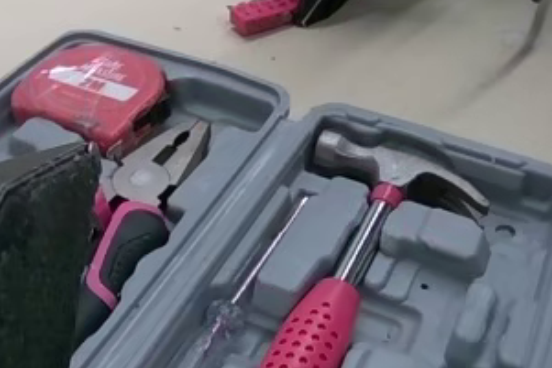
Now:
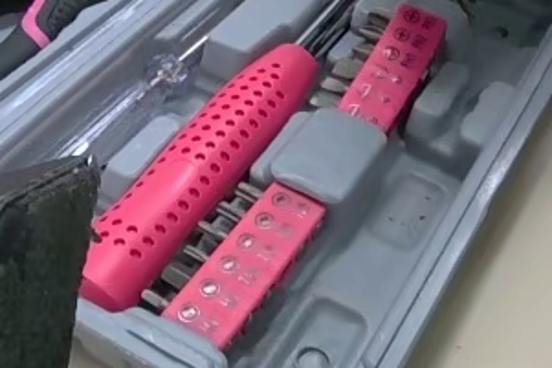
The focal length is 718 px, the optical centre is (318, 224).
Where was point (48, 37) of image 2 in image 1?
[114, 294]
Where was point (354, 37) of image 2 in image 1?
[385, 259]
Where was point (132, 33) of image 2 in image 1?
[193, 285]
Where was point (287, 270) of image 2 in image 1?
out of view
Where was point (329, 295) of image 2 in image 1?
out of view
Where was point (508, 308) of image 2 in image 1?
out of view
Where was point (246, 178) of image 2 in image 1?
out of view
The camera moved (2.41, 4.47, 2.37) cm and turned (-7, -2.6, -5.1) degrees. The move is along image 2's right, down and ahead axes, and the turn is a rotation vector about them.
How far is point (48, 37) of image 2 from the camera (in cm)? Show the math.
In image 1: (114, 294)
Lens distortion: small
Corrected for the turn = (114, 294) rotated by (7, 2.6, 5.1) degrees = (148, 189)
Parallax in y = 189 - 37 = 152 px
Pixels from centre = 189 - 224 = -35 px
Depth = (focal length * move down - pixels from centre * move ahead) / parallax = (718 * 4.47 - (-35) * 2.37) / 152 = (3209.46 - (-82.95)) / 152 = 3292.41 / 152 = 21.7 cm
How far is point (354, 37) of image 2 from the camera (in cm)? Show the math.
In image 1: (385, 259)
Lens distortion: small
Corrected for the turn = (385, 259) rotated by (7, 2.6, 5.1) degrees = (419, 179)
Parallax in y = 179 - 37 = 142 px
Pixels from centre = 179 - 224 = -45 px
Depth = (focal length * move down - pixels from centre * move ahead) / parallax = (718 * 4.47 - (-45) * 2.37) / 142 = (3209.46 - (-106.65)) / 142 = 3316.11 / 142 = 23.4 cm
